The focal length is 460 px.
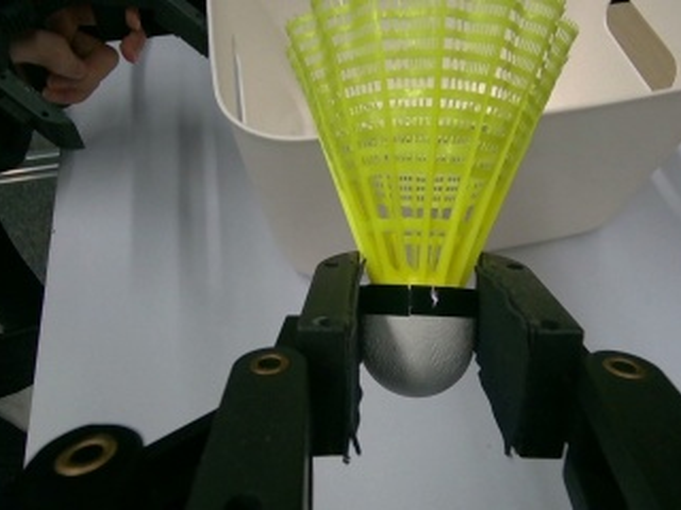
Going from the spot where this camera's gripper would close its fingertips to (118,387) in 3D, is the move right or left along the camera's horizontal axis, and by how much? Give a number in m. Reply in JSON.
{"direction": "left", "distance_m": 0.151}

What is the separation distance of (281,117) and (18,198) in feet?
3.789

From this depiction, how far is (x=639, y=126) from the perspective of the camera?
21.2 centimetres

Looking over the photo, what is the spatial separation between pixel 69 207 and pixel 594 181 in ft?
1.187

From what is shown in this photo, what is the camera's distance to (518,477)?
0.254 m

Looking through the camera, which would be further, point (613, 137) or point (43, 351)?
point (43, 351)

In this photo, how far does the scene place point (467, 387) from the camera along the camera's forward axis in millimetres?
280

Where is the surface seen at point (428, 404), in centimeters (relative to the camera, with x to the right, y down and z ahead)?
(5.4, 9.1, 27.6)

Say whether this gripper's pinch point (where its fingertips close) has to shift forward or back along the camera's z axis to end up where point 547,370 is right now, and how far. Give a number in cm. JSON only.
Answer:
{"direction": "back", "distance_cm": 4.5}

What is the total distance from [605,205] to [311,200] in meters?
0.192

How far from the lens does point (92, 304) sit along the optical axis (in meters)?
0.318

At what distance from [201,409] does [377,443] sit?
0.351 ft

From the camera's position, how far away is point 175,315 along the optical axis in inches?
12.29

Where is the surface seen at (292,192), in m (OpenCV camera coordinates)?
(-0.022, -0.030, 0.221)

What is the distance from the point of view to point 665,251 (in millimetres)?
320

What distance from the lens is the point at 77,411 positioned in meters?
0.284

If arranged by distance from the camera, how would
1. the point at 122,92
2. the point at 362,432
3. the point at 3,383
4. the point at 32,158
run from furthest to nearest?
the point at 32,158, the point at 3,383, the point at 122,92, the point at 362,432

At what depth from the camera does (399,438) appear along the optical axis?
0.267 m

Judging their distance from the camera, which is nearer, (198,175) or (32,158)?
(198,175)

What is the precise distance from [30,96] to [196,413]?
18.8 centimetres

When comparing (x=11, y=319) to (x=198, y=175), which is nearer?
(x=198, y=175)

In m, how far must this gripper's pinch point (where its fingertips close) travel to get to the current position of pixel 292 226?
0.150

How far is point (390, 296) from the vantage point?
3.13 inches

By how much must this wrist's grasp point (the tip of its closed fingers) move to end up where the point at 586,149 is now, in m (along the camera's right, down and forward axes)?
(0.105, -0.059, 0.109)

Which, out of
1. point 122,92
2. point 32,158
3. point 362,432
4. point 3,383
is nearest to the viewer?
point 362,432

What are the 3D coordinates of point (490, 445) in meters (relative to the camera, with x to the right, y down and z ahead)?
(0.088, 0.111, 0.263)

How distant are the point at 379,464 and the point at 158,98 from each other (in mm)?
345
